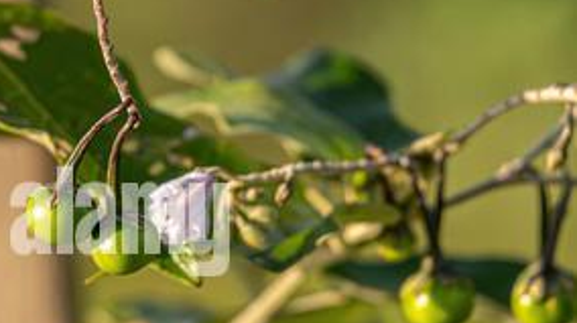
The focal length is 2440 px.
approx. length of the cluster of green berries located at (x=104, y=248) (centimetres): 1.9
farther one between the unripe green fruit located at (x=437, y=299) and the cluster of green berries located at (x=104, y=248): unripe green fruit
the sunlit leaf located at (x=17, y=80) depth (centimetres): 36.6
